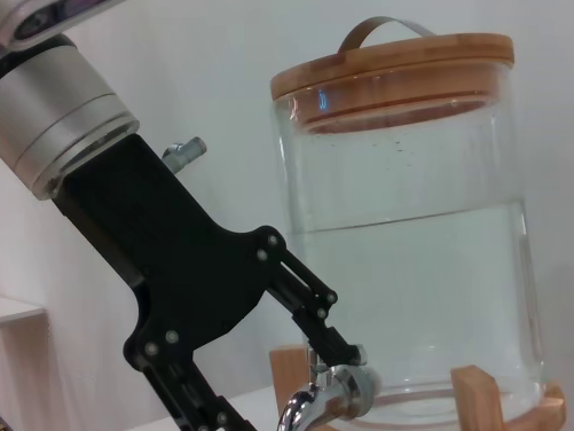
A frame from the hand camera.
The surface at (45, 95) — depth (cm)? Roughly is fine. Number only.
29
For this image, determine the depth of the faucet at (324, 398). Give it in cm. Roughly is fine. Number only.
39
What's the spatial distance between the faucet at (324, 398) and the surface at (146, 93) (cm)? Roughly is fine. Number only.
88
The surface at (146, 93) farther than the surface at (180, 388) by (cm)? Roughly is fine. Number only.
87
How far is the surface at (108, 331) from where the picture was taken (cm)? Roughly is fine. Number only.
153
